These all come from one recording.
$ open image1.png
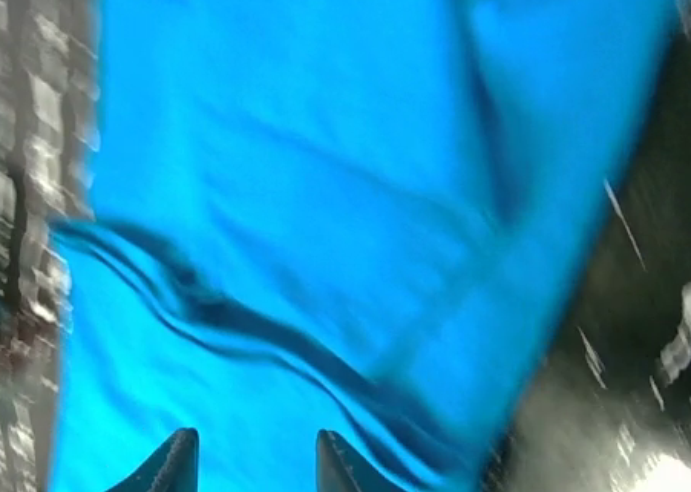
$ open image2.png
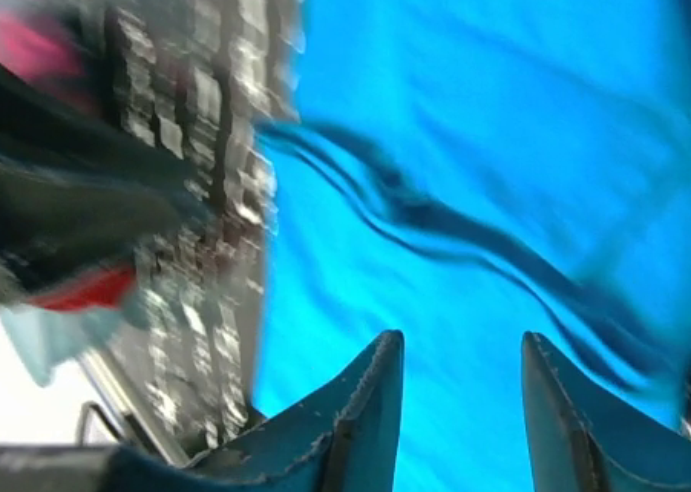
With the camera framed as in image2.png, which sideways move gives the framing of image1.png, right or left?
right
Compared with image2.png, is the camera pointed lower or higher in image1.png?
higher
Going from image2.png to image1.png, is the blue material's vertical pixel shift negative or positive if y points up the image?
negative
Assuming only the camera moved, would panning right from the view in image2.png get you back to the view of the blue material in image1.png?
yes
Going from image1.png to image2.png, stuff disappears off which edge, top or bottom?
top
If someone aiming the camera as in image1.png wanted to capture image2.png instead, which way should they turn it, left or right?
left
